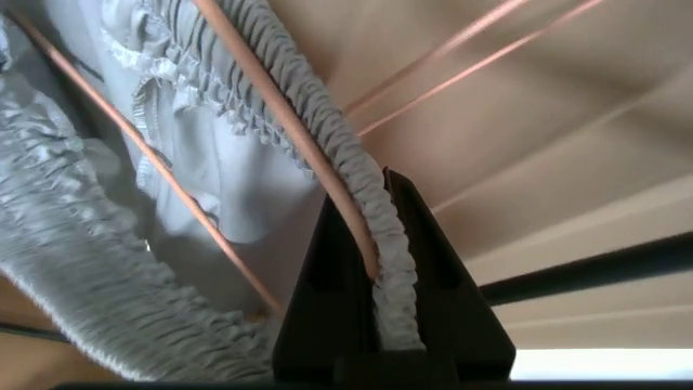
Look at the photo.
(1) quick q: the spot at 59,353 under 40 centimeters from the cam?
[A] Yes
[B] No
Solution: [B]
